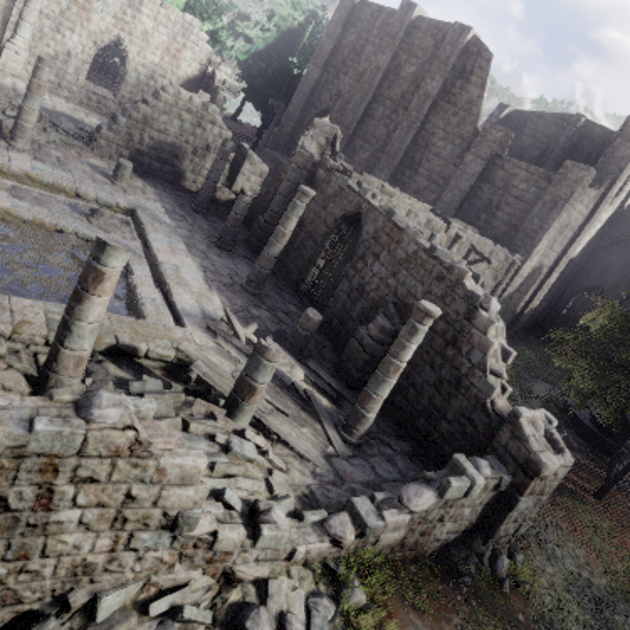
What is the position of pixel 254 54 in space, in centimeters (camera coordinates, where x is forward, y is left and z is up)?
(4558, 507, 2235)

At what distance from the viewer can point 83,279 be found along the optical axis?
8.39 meters

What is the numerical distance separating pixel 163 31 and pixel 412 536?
29816mm

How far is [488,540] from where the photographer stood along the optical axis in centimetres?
1243

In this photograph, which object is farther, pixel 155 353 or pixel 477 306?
pixel 477 306

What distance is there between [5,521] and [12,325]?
5.35 metres

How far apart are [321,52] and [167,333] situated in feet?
96.7

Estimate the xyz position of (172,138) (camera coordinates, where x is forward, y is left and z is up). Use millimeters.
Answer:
(24163, 6300, 7920)

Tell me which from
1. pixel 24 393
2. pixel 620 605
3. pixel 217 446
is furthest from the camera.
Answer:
pixel 620 605

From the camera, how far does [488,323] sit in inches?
537

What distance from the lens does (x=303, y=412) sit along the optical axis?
13.4 metres

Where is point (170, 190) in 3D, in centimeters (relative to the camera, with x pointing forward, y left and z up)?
(2411, 633, 557)

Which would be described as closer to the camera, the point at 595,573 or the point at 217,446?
the point at 217,446

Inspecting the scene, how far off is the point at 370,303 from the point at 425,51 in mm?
21130

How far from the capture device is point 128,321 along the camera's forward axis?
495 inches

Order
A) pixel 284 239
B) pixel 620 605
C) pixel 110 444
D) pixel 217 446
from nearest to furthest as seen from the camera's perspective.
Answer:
pixel 110 444 < pixel 217 446 < pixel 620 605 < pixel 284 239

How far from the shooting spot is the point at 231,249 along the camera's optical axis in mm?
21001

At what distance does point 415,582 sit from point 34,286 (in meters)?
10.9

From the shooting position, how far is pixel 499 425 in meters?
13.3

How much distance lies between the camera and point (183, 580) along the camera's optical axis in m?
8.38

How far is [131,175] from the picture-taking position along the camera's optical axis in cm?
2324

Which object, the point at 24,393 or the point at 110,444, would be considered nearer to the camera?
the point at 110,444

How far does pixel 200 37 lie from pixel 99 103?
6.89 m
